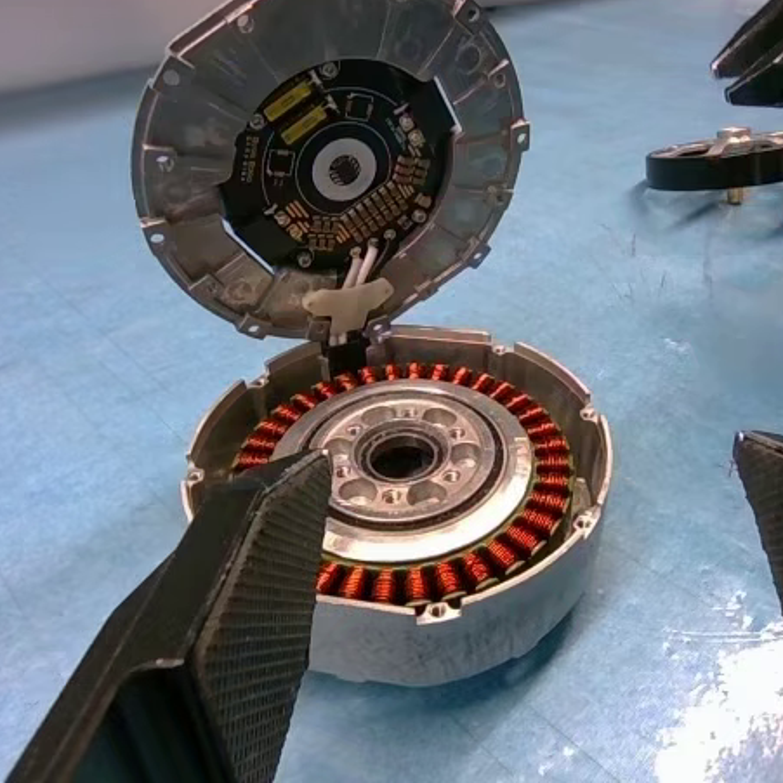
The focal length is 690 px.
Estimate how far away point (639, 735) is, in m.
0.132
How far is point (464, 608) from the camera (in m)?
0.115
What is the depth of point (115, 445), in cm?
19.4
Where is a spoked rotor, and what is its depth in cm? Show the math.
Location: (740, 157)
Endpoints: (736, 202), (739, 129)
Span in pixels = √((739 − 736)² + (202 − 129)²) = 73 px
Real span ≈ 3.3 cm
Distance = focal length × real span ÷ span in pixels = 690 × 3.3 ÷ 73 = 31.2 cm
